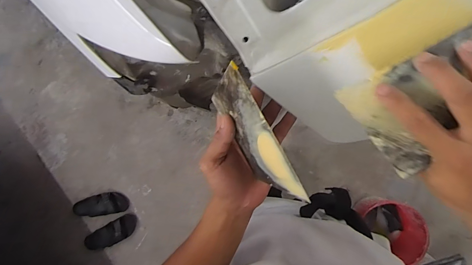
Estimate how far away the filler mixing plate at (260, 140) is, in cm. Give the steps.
Opposite edges: (230, 61), (308, 202)
Real size parallel to the image plane ≈ 16.7 cm
Size in the image = √((308 - 230)² + (202 - 61)²) = 161 px
Focal length ≈ 300 px
Distance = focal length · real size / size in the image = 300 · 16.7 / 161 = 31.1 cm
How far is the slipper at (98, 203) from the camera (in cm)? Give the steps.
Opposite edges: (72, 209), (129, 199)
Real size parallel to the image plane ≈ 30.5 cm
Size in the image = √((129 - 72)² + (209 - 199)²) = 58 px
Distance = focal length · real size / size in the image = 300 · 30.5 / 58 = 157.8 cm
